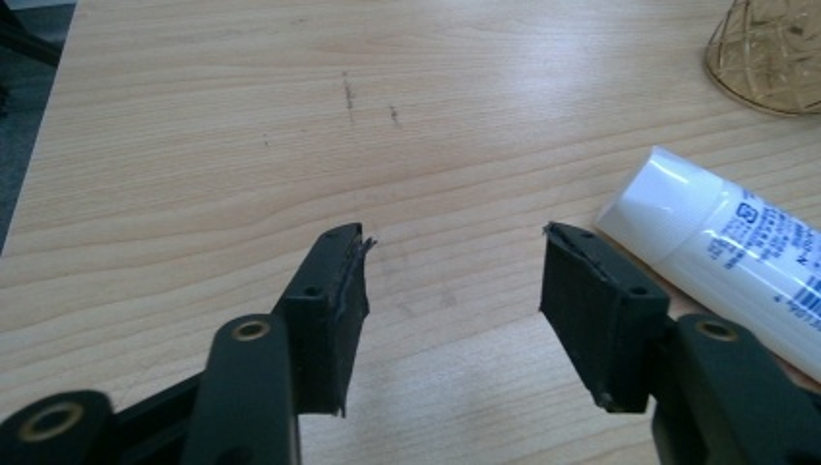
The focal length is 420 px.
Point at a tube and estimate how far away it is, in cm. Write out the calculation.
Pixel: (719, 241)
Edges: (705, 304), (771, 205)
Size in pixels = √((771 - 705)² + (304 - 205)²) = 119 px
True size ≈ 3.8 cm
Distance = focal length × true size / size in pixels = 420 × 3.8 / 119 = 13.4 cm
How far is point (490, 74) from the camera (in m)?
0.23
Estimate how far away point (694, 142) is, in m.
0.20
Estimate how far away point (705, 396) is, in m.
0.06
